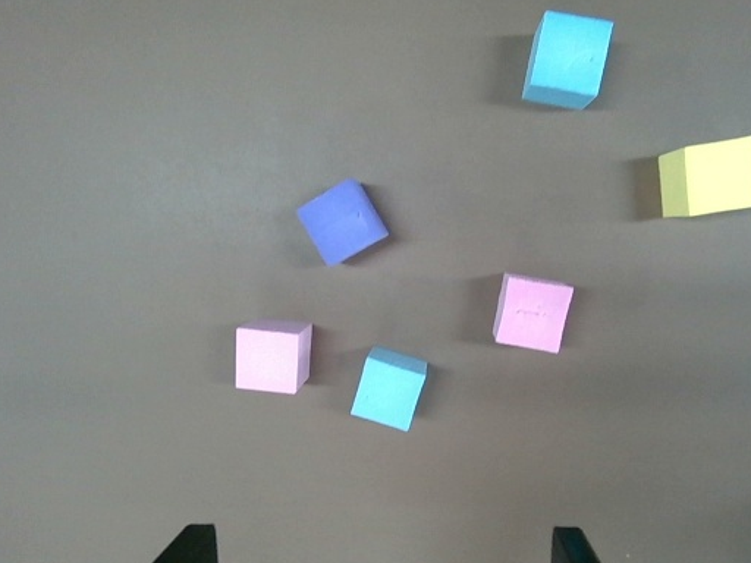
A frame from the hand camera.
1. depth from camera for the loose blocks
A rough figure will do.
21 inches
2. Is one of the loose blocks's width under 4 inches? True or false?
true
